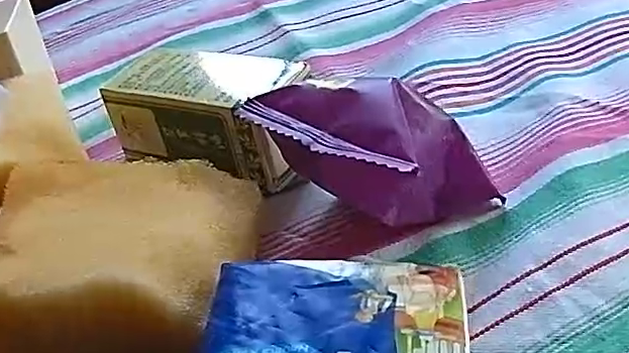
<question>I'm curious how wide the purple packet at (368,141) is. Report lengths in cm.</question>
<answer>3.3 cm</answer>
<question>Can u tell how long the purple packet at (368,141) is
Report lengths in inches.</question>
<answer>2.4 in</answer>
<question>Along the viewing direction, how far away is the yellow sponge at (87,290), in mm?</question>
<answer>128 mm</answer>
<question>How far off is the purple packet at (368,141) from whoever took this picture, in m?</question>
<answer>0.144 m</answer>
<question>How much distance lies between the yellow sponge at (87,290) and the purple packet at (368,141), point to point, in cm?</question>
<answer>7.2 cm</answer>
